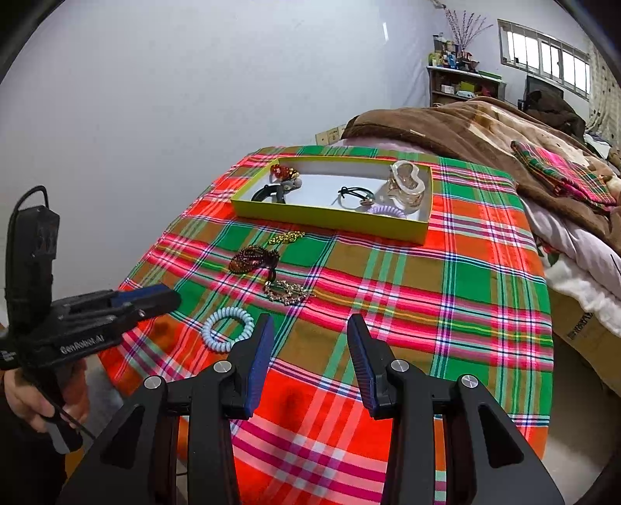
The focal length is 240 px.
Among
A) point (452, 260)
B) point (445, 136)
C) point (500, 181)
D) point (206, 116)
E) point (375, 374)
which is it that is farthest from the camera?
point (206, 116)

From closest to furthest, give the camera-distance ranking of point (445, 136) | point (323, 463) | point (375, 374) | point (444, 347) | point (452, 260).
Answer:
point (375, 374) → point (323, 463) → point (444, 347) → point (452, 260) → point (445, 136)

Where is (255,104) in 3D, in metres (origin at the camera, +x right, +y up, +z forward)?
(-0.239, 0.704, 0.890)

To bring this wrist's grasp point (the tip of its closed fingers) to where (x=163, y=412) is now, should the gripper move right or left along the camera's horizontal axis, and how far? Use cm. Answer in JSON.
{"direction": "left", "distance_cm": 4.8}

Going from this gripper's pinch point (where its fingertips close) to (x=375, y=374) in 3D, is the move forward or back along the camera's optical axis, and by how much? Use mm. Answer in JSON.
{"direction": "back", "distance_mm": 54}

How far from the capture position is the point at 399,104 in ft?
4.820

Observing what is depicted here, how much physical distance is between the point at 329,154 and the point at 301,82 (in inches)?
32.78

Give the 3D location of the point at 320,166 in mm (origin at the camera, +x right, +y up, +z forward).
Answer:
(19, 167, 398)

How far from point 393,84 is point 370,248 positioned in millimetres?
1767

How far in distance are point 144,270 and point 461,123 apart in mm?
868

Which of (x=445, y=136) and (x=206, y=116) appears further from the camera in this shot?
(x=206, y=116)

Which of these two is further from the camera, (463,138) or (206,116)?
(206,116)

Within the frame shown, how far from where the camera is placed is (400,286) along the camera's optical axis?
0.222m

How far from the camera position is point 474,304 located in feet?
0.617

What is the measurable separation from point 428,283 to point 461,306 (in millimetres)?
41

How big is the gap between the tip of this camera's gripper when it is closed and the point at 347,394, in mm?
80

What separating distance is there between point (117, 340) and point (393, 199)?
34.6 centimetres

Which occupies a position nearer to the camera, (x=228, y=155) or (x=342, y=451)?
(x=342, y=451)

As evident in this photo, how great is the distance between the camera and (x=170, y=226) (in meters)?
0.387

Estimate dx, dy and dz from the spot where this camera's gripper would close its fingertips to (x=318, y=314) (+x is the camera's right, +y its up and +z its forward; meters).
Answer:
(0.007, -0.013, 0.088)

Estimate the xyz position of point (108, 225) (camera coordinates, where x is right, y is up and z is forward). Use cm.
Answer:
(-80.0, 13.9, 69.4)

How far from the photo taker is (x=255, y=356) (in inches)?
3.44

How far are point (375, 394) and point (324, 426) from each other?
11.1 cm

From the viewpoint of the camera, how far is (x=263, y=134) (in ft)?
3.290

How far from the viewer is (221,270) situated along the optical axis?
283 mm

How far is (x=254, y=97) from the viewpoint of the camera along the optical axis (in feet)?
2.840

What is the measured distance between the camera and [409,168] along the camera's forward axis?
0.308 meters
